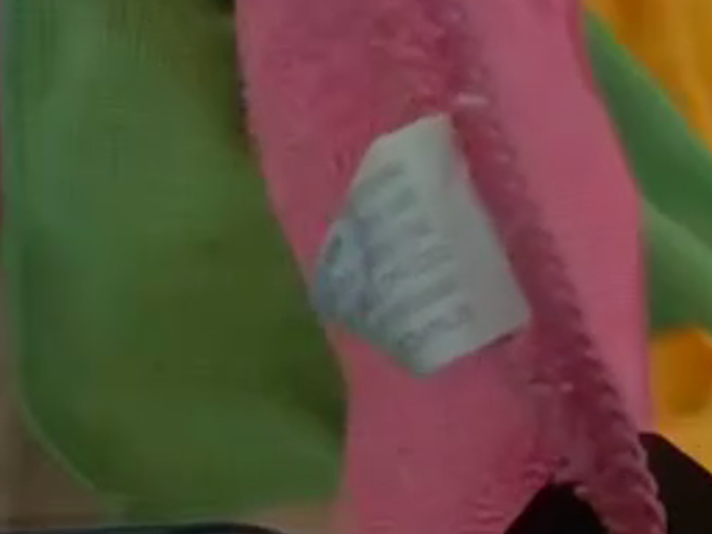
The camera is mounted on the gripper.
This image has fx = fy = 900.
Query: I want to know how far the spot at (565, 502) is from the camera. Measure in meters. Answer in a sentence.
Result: The depth of the spot at (565, 502) is 0.08 m.
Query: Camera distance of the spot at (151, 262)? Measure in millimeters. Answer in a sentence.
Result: Along the camera's viewing axis, the spot at (151, 262) is 240 mm out.
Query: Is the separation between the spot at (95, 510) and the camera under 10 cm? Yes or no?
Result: no
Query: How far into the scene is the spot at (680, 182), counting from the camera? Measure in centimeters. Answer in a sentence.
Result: Along the camera's viewing axis, the spot at (680, 182) is 34 cm out.
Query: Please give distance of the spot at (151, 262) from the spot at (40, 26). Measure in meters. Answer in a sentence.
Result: Measured point to point, the spot at (151, 262) and the spot at (40, 26) are 0.06 m apart.
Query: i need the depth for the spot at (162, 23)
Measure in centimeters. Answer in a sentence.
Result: From the lens, the spot at (162, 23) is about 23 cm away.
